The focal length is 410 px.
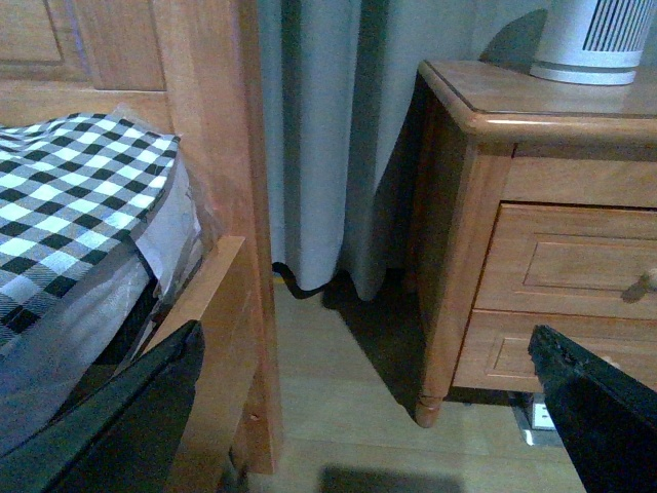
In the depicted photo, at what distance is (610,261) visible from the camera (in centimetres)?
45.4

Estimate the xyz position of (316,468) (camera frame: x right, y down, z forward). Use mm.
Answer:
(-17, 317, 598)

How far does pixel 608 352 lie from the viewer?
1.762 ft

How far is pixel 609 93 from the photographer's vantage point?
0.46 metres

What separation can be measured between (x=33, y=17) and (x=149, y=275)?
8.49 inches

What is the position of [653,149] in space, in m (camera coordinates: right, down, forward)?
(0.308, -0.098, 0.385)

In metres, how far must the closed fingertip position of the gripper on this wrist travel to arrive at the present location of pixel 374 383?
0.66

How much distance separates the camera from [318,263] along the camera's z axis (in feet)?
2.92

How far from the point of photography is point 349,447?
2.045 feet

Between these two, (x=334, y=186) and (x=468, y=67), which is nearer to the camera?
(x=468, y=67)

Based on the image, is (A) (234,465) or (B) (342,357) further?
(B) (342,357)

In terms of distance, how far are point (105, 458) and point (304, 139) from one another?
0.72 meters

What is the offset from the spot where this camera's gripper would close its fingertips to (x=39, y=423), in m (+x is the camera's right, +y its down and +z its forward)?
(-0.146, 0.060, 0.092)

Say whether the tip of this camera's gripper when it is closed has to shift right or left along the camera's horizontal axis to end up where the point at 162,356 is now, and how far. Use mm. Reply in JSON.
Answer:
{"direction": "left", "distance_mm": 43}

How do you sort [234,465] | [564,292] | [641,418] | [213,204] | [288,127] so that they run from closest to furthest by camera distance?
[641,418]
[213,204]
[564,292]
[234,465]
[288,127]

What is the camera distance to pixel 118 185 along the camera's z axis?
262 mm

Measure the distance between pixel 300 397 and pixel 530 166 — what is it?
507 millimetres

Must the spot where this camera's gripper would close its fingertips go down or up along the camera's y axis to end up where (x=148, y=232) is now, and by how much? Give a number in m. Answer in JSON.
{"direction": "up", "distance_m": 0.034}

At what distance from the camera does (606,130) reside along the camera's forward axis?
1.205 ft

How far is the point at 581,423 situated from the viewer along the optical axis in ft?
0.28

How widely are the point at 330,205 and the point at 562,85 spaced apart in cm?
44.0

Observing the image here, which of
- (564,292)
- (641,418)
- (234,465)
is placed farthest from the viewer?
(234,465)

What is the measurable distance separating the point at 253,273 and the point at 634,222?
40.4 cm

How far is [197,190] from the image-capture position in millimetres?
349

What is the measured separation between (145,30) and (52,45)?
76 millimetres

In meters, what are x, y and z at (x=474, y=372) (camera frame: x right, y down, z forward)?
(0.215, 0.176, 0.599)

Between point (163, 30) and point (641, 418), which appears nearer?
point (641, 418)
